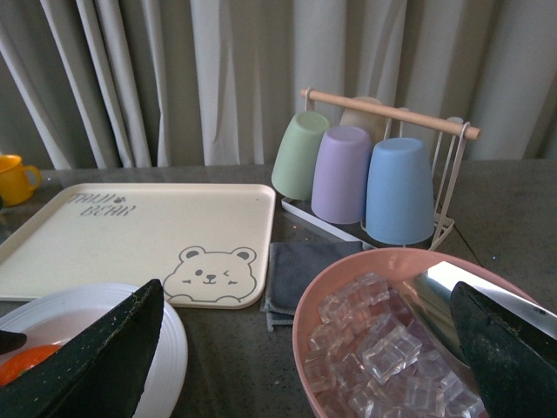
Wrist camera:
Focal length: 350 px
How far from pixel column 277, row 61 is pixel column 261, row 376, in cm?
About 51.0 centimetres apart.
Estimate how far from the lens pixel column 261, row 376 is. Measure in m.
The camera is 0.321 metres from pixel column 261, row 376.
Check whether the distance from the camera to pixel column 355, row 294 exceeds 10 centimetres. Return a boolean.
True
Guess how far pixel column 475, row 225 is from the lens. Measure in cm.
Maybe 51.4 centimetres.
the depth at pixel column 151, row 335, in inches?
Pixel column 151, row 335 sits about 3.6 inches away.
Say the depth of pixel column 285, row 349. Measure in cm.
About 34.4 centimetres from the camera.
